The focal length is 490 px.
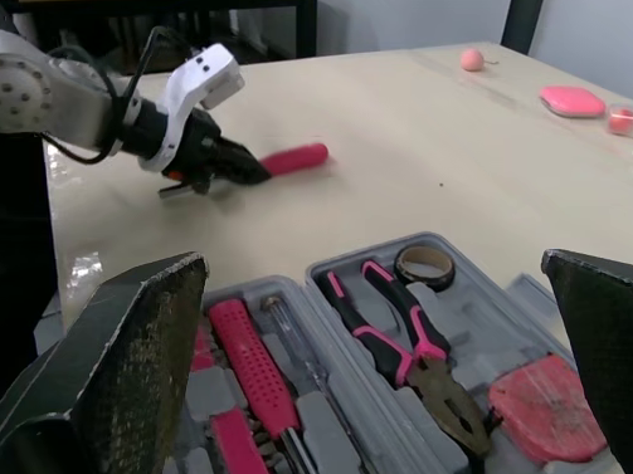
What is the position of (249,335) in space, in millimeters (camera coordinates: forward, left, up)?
(302, 41, -60)

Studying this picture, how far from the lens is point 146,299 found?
7.3 cm

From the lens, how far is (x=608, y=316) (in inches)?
3.09

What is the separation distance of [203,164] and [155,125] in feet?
0.173

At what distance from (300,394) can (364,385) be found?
3.7 centimetres

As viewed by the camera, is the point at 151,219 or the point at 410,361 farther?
the point at 151,219

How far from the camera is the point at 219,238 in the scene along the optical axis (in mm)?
408

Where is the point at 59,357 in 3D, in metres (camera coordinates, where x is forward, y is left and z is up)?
(0.061, 0.032, -0.015)

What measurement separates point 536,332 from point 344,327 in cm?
12.4

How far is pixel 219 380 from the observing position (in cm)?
27.3

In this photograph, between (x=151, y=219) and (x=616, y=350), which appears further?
(x=151, y=219)

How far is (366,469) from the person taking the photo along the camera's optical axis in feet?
0.781

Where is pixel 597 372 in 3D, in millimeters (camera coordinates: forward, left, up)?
(82, -48, -23)

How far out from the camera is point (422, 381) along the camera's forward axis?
27.7 cm

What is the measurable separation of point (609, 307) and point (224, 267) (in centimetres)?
32.6

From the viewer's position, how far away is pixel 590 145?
2.012 feet

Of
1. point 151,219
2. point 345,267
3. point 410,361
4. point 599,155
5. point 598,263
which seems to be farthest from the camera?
point 599,155

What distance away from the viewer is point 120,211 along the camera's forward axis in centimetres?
43.1

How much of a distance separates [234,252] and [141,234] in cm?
8.0

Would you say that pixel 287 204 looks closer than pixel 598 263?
No

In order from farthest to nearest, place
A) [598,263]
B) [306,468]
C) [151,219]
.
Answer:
[151,219], [306,468], [598,263]

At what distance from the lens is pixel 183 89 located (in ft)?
1.331

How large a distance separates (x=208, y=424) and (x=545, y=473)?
17.2 cm
